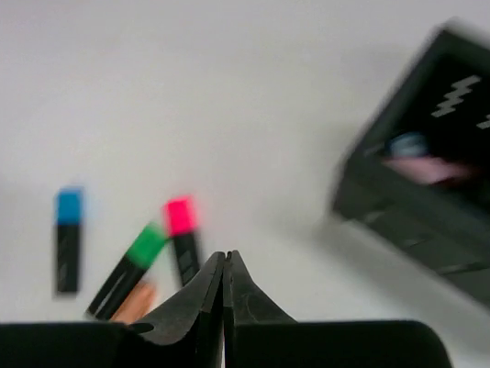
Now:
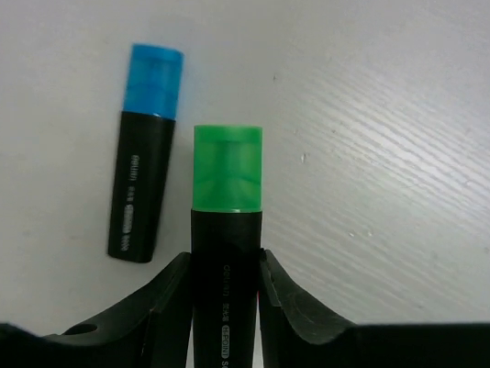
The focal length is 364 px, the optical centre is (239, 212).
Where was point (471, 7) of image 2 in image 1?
[205, 140]
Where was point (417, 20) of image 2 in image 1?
[183, 150]
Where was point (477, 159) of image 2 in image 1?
[221, 206]
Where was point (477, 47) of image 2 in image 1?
[211, 156]
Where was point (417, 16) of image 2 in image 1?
[182, 149]
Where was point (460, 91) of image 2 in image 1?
[207, 177]
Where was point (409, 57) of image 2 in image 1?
[181, 166]
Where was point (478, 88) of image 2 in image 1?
[215, 174]
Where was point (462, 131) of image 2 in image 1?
[211, 195]
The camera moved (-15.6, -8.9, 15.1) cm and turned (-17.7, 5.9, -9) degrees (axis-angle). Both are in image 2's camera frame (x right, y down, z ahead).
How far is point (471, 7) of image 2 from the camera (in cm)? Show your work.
Match in image 1: (205, 140)
Lens distortion: small
Corrected for the turn = (205, 140) rotated by (17.7, -5.9, 9) degrees = (183, 1)
Disparity in x = 183 − 471 = -288 px
Pixels from centre = 183 − 239 = -56 px
Depth = (focal length × move right − pixels from centre × move ahead) / disparity = (364 × (-15.6) − (-56) × 15.1) / (-288) = (-5678.4 − (-845.6)) / (-288) = -4832.8 / (-288) = 16.8 cm
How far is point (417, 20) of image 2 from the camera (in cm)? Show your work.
Match in image 1: (183, 150)
Lens distortion: small
Corrected for the turn = (183, 150) rotated by (17.7, -5.9, 9) degrees = (157, 8)
Disparity in x = 157 − 417 = -260 px
Pixels from centre = 157 − 239 = -82 px
Depth = (focal length × move right − pixels from centre × move ahead) / disparity = (364 × (-15.6) − (-82) × 15.1) / (-260) = (-5678.4 − (-1238.2)) / (-260) = -4440.2 / (-260) = 17.1 cm
